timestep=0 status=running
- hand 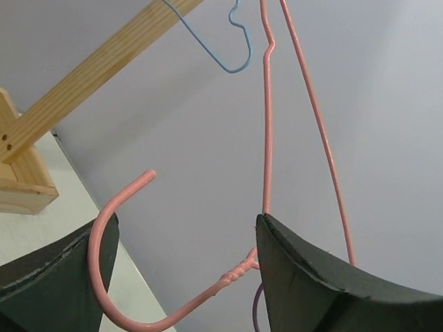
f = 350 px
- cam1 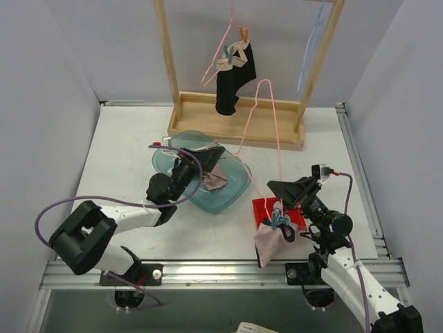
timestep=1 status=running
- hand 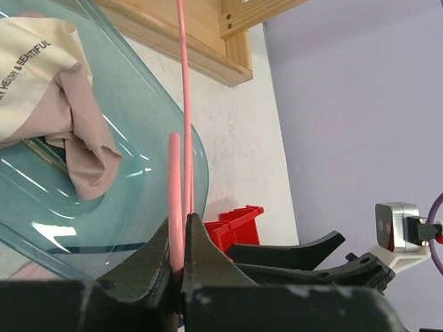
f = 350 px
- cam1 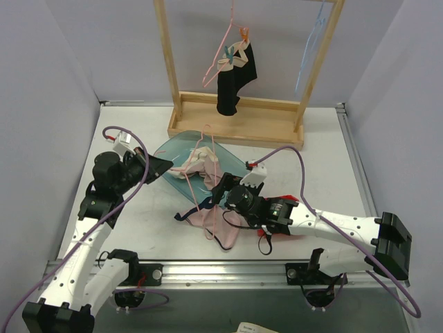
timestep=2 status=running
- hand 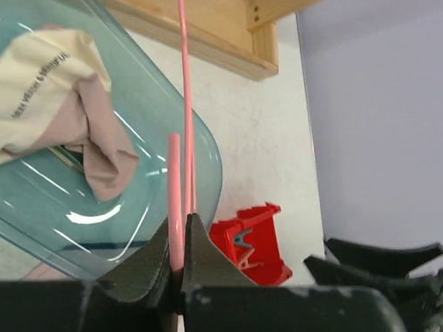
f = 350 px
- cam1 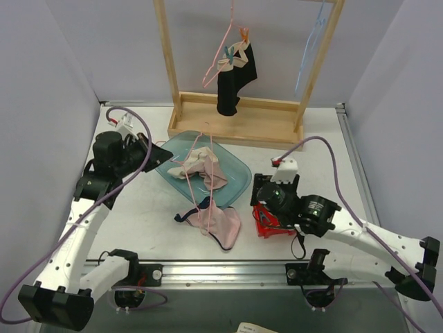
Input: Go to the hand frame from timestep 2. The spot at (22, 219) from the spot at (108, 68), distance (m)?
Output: 0.199 metres.
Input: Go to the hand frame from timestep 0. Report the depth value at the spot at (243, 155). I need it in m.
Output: 0.763 metres.
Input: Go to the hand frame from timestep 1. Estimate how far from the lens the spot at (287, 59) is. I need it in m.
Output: 0.930 metres.
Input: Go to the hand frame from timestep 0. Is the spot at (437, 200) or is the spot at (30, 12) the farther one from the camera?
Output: The spot at (437, 200).
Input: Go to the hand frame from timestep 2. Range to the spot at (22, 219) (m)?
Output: 0.345 metres.
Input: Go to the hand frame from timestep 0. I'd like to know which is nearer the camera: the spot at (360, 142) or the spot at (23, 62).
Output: The spot at (23, 62).
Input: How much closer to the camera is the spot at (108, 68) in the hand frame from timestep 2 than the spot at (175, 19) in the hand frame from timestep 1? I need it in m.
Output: 0.173 metres.
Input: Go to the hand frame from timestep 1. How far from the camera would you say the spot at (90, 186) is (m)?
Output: 0.359 metres.
